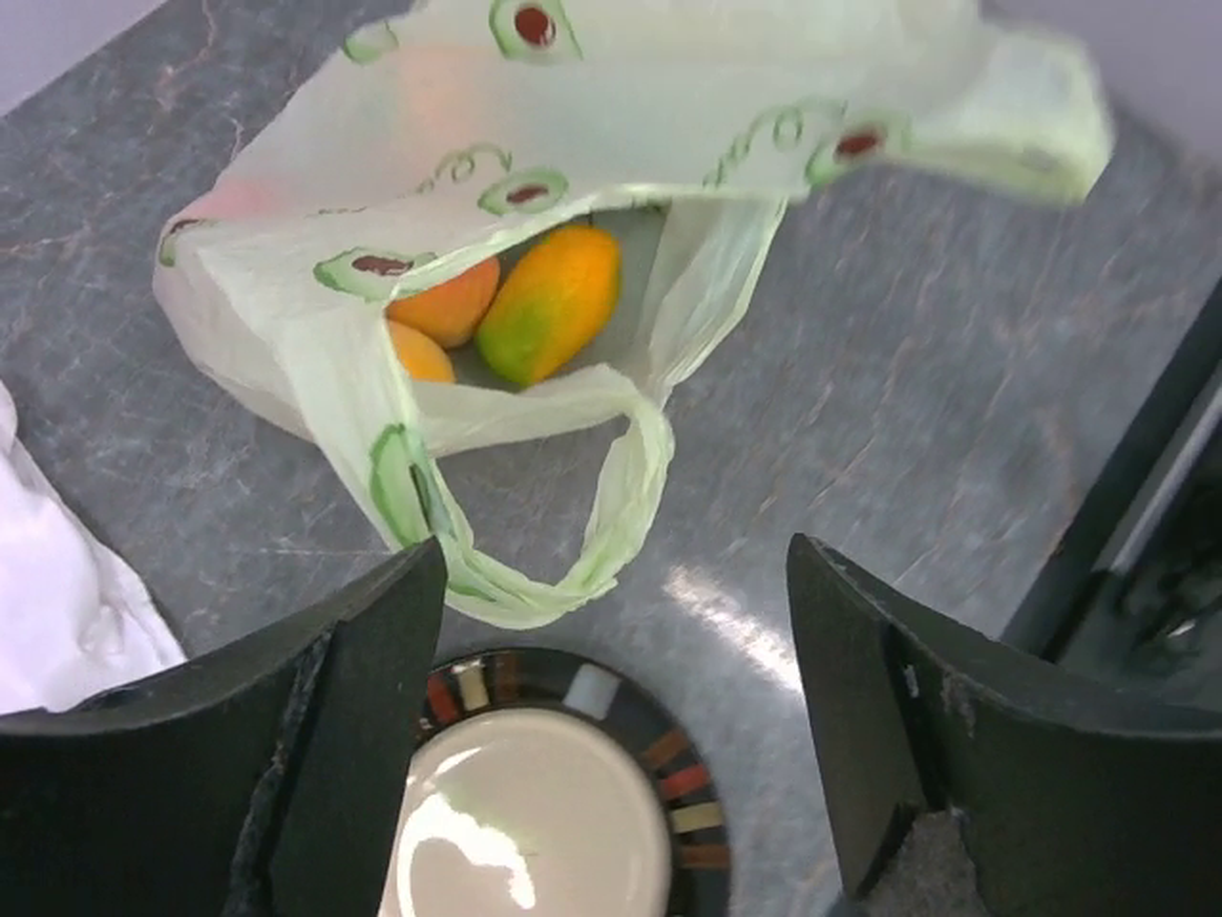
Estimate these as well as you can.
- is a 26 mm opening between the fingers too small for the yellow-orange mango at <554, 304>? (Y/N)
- Y.
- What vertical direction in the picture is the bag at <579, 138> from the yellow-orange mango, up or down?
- Up.
